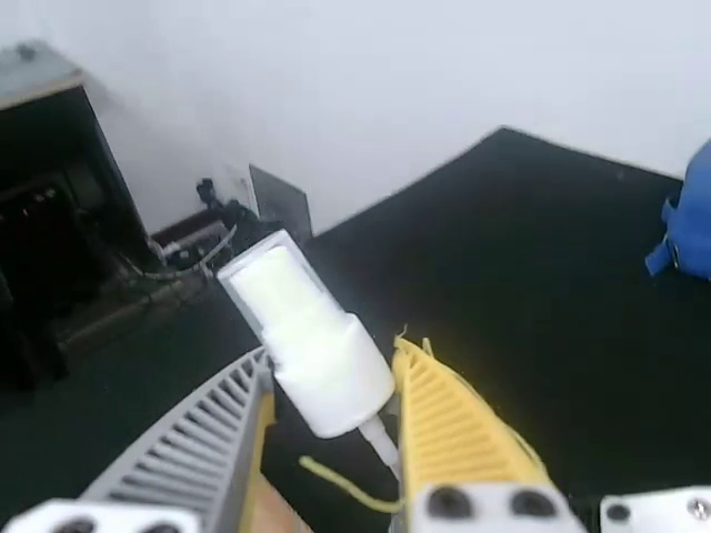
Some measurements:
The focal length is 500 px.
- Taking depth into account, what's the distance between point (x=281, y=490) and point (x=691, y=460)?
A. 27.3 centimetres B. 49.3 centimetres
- A
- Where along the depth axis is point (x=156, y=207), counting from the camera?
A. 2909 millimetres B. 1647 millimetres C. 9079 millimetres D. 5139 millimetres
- B
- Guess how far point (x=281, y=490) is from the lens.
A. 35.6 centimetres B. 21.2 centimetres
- A
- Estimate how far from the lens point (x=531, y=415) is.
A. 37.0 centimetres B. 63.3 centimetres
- A
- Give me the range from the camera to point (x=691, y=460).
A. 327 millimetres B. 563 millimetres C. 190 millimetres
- A
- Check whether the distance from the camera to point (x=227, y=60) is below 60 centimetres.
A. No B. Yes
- A
